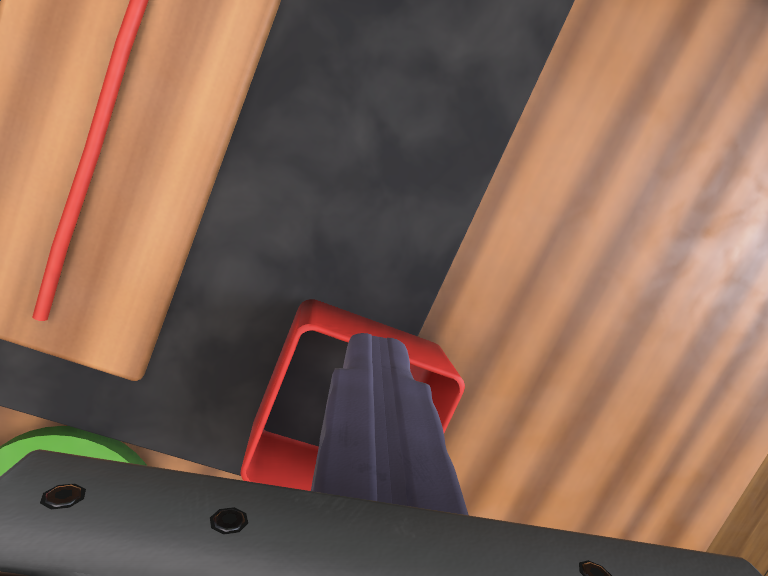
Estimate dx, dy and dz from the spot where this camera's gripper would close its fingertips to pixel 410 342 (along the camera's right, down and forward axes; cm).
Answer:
(1.9, 0.0, 7.9)

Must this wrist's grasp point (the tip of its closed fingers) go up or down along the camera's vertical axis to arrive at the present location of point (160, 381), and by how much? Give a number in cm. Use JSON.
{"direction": "down", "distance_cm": 2.3}

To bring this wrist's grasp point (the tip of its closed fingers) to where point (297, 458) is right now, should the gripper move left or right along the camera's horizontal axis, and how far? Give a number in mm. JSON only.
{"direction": "left", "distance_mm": 45}

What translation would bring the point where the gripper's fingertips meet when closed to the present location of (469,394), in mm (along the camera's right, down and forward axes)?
(58, 37, 115)

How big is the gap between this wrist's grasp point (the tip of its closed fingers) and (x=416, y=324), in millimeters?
99

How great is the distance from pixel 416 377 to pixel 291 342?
9.4 centimetres

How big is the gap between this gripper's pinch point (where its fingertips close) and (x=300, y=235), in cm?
10.3

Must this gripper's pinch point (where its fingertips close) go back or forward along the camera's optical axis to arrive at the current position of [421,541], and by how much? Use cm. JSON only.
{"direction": "back", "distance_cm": 11.8}

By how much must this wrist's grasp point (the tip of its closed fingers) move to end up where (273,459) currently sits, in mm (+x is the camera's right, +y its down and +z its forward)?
(-56, 64, 79)

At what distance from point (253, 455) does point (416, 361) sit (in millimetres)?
104

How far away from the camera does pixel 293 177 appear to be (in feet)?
0.823

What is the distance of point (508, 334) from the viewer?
0.960ft

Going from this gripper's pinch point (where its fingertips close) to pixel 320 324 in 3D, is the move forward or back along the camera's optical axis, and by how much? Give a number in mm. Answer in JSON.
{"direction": "forward", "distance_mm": 44}

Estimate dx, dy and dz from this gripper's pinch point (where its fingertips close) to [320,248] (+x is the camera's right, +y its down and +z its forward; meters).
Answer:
(-0.030, -0.051, 0.078)

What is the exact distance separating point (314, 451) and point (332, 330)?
9.9 cm

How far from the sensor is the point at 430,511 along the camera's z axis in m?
0.072

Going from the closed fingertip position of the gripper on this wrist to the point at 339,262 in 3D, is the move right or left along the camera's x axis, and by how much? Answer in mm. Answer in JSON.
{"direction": "left", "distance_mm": 20}

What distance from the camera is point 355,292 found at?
0.885 feet

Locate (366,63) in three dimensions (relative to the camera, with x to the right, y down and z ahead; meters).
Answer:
(-0.009, -0.114, 0.242)

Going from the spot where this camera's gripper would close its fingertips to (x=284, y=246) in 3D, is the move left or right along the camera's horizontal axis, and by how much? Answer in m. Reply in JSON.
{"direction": "left", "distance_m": 0.049}
